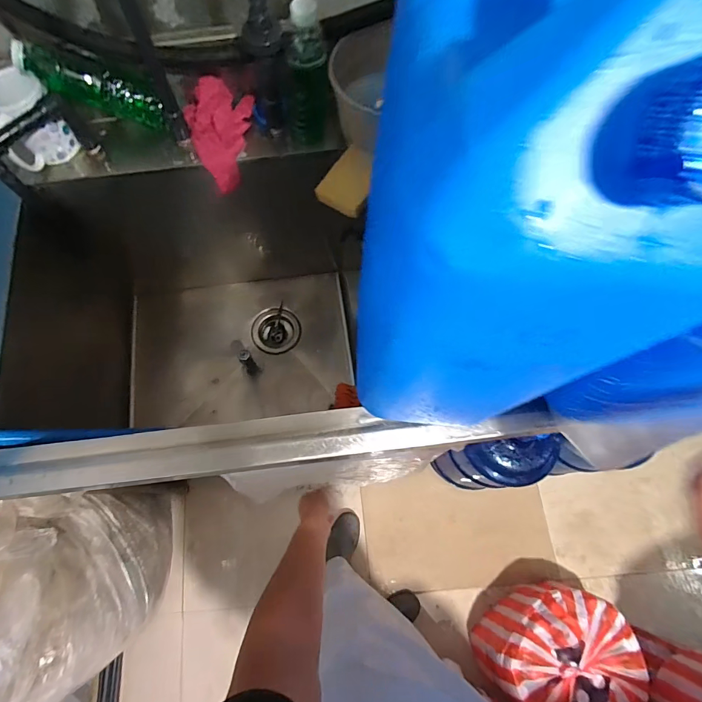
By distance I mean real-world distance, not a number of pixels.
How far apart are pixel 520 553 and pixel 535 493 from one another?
198 millimetres

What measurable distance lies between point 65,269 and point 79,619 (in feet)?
2.035

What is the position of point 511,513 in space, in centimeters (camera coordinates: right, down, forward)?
(52.3, 54.5, 125.8)

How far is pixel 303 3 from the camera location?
0.484 m

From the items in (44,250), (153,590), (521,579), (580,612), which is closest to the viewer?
(44,250)

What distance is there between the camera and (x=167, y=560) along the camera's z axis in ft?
3.122

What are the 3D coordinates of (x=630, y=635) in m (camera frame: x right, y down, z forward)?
(0.715, 0.740, 0.980)

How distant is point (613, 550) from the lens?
1.214 meters

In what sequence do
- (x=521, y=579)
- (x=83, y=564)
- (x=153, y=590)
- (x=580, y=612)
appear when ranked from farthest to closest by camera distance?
(x=521, y=579) > (x=580, y=612) > (x=153, y=590) > (x=83, y=564)

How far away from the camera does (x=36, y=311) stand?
1.853 feet

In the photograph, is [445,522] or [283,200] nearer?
[283,200]

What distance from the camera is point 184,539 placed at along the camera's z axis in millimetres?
1176

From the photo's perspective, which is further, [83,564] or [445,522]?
[445,522]

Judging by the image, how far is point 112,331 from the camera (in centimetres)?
76.7

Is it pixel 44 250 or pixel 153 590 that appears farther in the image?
pixel 153 590

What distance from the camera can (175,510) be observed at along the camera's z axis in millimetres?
1177

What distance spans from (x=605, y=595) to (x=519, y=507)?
1.196 ft

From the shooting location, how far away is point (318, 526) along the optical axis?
54.2cm

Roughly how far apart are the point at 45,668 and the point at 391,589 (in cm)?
92.6

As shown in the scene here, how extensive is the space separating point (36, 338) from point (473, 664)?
139.6 centimetres

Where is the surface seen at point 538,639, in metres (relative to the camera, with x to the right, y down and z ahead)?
(0.481, 0.752, 0.964)

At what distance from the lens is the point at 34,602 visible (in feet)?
1.788

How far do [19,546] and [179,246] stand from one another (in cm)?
66.5
